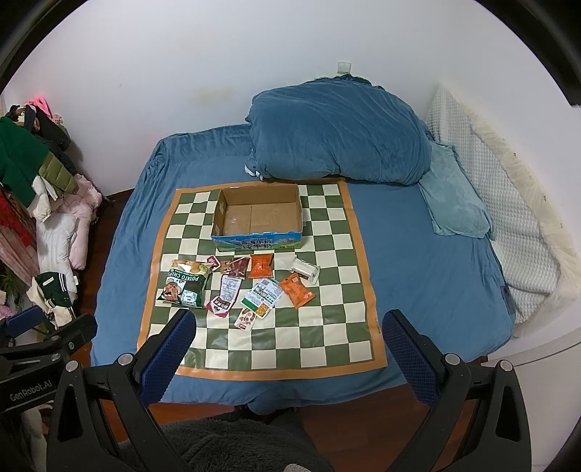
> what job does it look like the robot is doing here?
it looks like it's about to put the scattered packets into the box.
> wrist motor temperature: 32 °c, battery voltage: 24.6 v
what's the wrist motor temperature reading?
the wrist motor is at 32 °c.
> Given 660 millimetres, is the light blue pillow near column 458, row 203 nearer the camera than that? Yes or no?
No.
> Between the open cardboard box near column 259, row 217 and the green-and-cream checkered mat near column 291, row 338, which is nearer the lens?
The green-and-cream checkered mat.
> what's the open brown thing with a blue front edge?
an empty cardboard box
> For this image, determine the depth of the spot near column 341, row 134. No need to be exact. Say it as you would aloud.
Eight hundred eighty-three millimetres.
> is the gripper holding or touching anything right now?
no, the gripper is open and not holding anything.
